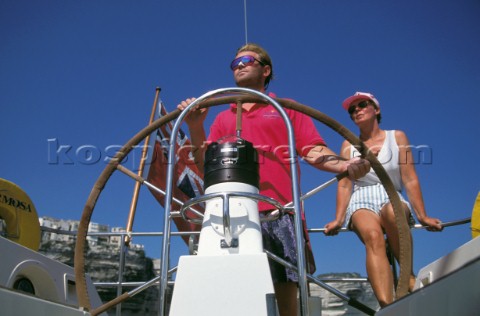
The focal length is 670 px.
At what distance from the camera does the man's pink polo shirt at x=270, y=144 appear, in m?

3.26m

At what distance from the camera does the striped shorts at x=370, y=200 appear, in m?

3.55m

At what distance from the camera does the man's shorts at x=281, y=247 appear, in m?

3.01m

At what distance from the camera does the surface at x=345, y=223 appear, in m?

3.68m

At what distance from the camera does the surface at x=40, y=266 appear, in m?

3.04m

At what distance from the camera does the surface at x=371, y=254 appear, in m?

3.31m

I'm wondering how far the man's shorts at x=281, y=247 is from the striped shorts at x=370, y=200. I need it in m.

0.75m

